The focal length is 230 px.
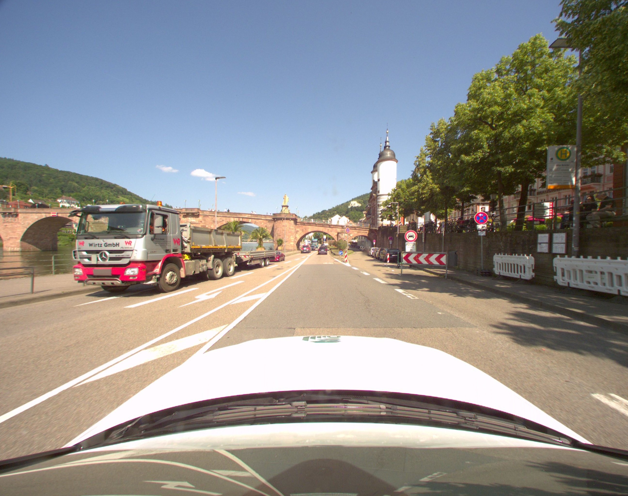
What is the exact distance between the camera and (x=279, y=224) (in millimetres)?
60641

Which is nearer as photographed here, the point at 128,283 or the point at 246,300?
the point at 246,300

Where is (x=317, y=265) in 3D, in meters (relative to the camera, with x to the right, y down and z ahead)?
(-0.09, 1.59, 19.87)

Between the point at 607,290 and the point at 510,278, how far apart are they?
13.4 ft

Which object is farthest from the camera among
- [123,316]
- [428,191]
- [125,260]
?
[428,191]

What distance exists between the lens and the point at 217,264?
39.3 ft

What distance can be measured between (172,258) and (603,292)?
13739mm

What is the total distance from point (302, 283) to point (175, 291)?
188 inches

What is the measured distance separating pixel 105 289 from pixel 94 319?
4.12 m

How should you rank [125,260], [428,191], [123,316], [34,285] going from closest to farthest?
[123,316]
[125,260]
[34,285]
[428,191]

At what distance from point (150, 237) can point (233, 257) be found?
6.29m

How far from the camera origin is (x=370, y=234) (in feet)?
211

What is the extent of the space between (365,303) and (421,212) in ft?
107

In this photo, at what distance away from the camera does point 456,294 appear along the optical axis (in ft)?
24.3

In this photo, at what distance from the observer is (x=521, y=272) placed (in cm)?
883

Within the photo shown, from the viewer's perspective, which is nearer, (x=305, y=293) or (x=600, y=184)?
(x=305, y=293)

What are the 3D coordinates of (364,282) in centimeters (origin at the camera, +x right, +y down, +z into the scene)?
(195, 151, 988)

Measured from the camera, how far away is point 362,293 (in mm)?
7684

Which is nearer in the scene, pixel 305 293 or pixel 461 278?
pixel 305 293

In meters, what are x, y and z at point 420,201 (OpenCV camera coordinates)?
(8.89, -3.93, 20.49)

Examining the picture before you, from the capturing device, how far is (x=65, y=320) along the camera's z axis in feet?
17.4

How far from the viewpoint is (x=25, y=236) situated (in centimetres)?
6991

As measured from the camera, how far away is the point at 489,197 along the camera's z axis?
20.7m
